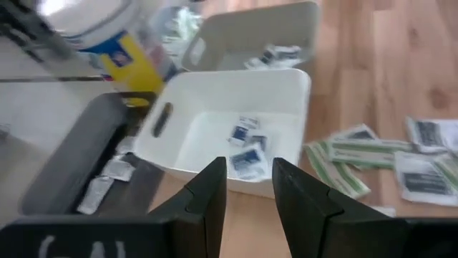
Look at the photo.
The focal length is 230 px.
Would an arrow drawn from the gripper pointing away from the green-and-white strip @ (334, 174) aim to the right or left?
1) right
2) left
2
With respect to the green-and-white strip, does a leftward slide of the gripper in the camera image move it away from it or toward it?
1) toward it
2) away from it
2
